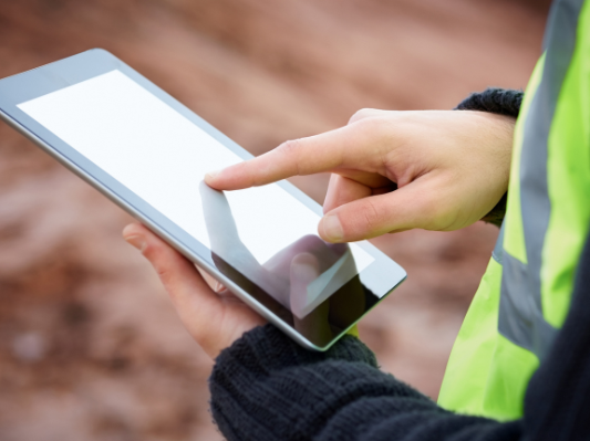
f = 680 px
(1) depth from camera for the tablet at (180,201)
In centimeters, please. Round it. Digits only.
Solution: 37
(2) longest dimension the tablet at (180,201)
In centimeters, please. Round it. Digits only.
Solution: 23
